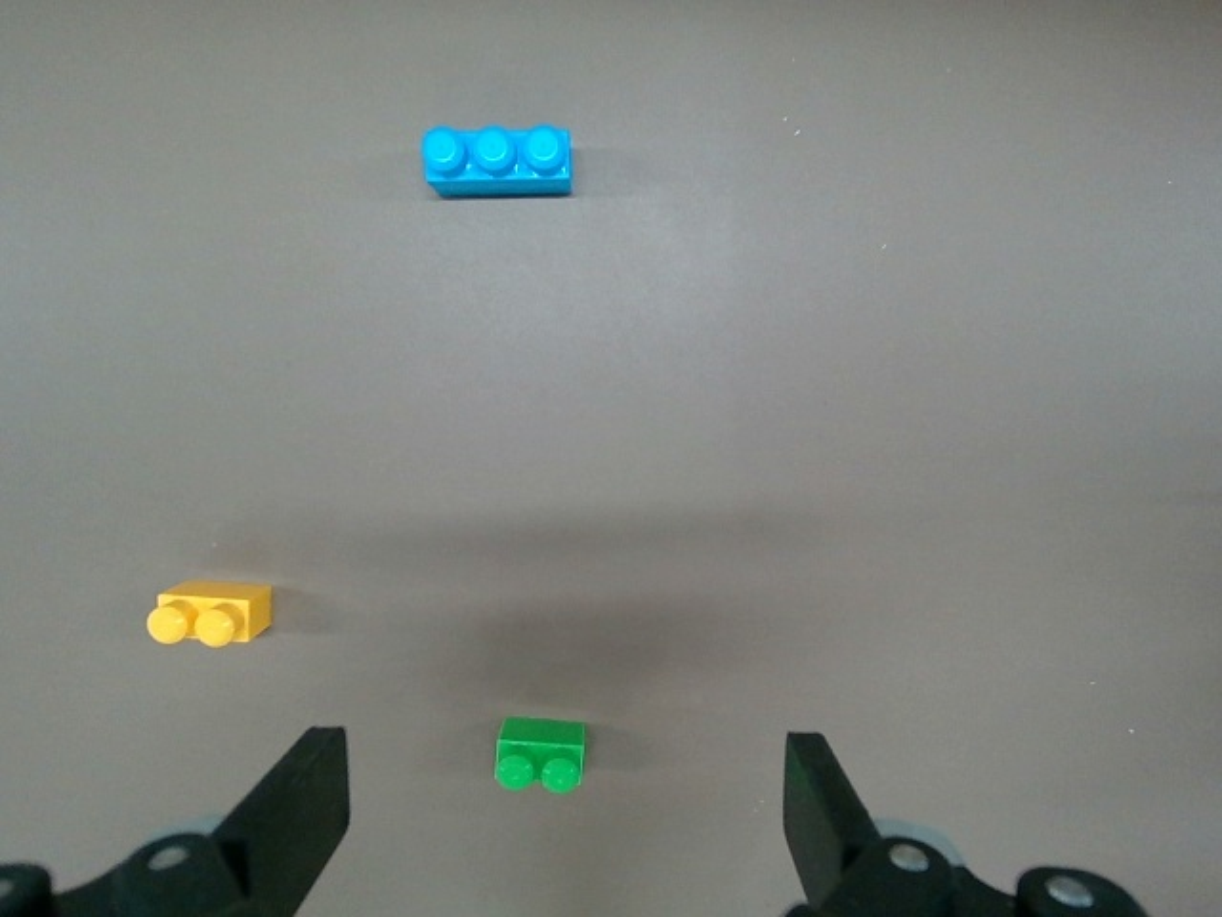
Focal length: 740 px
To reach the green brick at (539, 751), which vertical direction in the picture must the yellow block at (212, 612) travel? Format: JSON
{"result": "down"}

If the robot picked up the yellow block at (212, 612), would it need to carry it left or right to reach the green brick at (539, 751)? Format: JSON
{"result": "right"}

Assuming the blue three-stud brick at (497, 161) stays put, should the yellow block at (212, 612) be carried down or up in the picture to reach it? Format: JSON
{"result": "up"}

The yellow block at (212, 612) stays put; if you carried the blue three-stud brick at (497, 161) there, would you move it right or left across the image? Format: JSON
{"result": "left"}

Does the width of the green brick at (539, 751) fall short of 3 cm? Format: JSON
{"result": false}

